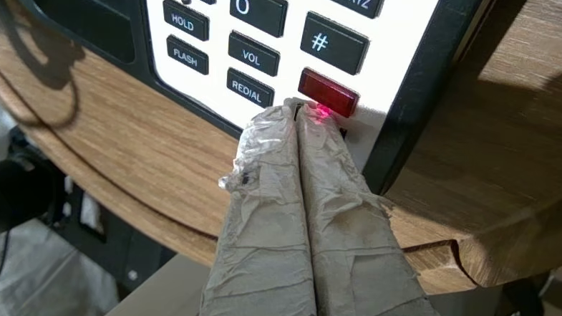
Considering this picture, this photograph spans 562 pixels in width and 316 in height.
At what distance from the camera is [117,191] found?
26.7 cm

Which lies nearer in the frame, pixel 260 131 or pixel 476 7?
pixel 476 7

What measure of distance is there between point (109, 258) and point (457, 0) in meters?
0.609

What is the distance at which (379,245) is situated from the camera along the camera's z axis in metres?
0.087

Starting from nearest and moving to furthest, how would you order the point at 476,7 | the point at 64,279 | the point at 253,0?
the point at 476,7 → the point at 253,0 → the point at 64,279

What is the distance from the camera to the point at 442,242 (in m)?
0.163

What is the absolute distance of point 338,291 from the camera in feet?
0.258

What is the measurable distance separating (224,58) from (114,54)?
5.3cm

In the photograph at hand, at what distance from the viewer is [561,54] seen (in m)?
0.113

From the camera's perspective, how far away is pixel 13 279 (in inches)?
35.36

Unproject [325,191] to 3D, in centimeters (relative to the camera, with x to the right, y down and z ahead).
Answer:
(0.9, 0.7, 9.5)

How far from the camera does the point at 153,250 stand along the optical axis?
56.5 centimetres

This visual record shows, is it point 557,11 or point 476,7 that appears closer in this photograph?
point 476,7

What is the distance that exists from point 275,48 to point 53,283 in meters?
1.063

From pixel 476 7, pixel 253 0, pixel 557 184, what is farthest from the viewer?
pixel 557 184

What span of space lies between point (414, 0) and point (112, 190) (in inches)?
8.87

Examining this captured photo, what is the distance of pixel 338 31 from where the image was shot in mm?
99

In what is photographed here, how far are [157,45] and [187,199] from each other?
114 millimetres

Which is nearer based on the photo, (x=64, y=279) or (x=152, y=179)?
(x=152, y=179)

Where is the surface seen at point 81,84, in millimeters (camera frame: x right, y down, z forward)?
(-102, -38, 229)

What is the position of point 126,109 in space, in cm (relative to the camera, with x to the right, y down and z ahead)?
(-7.6, -2.4, 22.0)

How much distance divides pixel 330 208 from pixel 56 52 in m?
0.193

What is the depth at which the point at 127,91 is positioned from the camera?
0.693ft
